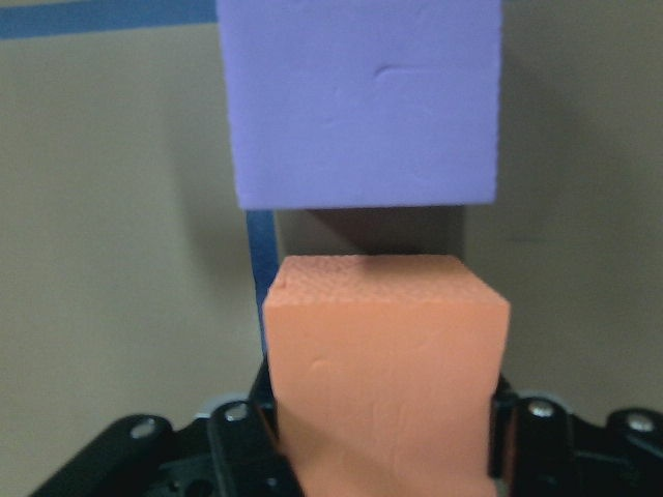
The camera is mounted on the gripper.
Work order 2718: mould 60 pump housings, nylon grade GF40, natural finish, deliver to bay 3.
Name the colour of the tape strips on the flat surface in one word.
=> Blue
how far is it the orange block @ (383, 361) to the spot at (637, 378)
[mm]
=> 128 mm
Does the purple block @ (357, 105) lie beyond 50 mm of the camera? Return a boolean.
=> true
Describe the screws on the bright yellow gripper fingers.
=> The gripper fingers are black rather than yellow, and their screws are silver-coloured.
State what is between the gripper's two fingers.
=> An orange block is between the gripper's two fingers.
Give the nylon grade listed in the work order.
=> The nylon grade listed is GF40.
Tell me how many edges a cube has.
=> A cube has twelve edges.
